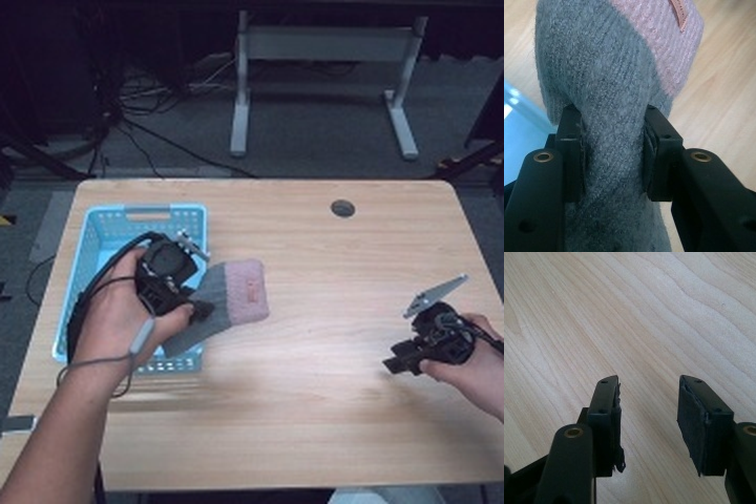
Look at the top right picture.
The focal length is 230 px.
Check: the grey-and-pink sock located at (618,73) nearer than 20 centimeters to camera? yes
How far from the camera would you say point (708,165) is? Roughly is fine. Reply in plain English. Point (708,165) has a depth from the camera of 8 centimeters.
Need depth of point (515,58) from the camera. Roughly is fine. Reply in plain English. The distance from the camera to point (515,58) is 26 centimeters.
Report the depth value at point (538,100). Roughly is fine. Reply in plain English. The camera is separated from point (538,100) by 25 centimeters.
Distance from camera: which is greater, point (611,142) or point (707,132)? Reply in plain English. Given point (611,142) and point (707,132), the farther one from the lens is point (707,132).
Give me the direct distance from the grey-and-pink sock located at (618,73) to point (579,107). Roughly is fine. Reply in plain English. The direct distance between the grey-and-pink sock located at (618,73) and point (579,107) works out to 2 centimeters.
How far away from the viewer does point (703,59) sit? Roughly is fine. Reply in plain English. The depth of point (703,59) is 31 centimeters.
